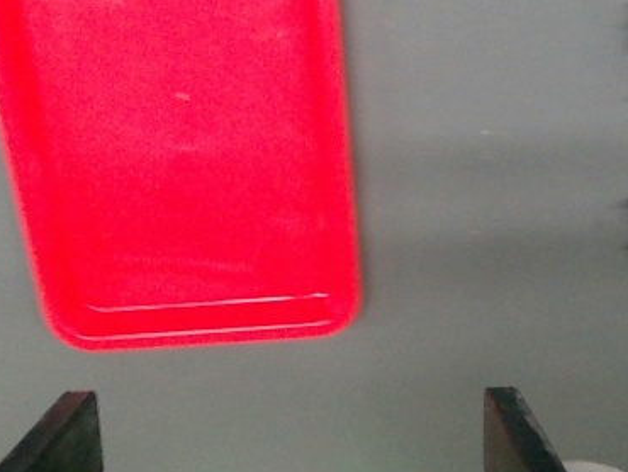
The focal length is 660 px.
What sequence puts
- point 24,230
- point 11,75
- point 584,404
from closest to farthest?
point 11,75 < point 24,230 < point 584,404

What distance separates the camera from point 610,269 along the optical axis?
562 millimetres

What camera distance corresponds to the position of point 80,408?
0.146m

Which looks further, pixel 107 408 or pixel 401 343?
pixel 107 408

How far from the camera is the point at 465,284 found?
573mm

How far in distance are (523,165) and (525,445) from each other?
0.439 meters

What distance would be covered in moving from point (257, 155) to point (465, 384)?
284mm

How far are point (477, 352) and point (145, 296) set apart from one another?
301 millimetres

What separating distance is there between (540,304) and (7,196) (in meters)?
0.468

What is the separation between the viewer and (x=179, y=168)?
1.785 ft

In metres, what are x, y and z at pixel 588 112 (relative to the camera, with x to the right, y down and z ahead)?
(0.220, -0.098, 0.512)

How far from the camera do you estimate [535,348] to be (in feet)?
1.948

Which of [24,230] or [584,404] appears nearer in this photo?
[24,230]

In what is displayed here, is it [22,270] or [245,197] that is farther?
[22,270]

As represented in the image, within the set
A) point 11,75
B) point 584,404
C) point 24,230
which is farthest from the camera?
point 584,404

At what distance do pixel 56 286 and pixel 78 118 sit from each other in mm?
147

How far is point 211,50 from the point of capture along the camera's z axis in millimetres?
506

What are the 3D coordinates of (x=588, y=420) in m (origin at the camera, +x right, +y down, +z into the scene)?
(0.257, 0.172, 0.620)

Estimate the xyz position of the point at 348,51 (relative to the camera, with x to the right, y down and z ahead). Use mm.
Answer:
(27, -144, 502)

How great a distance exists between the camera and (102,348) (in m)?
0.585

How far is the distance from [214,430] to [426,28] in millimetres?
415

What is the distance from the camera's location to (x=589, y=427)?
622 millimetres

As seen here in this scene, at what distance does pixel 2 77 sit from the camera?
0.501 meters
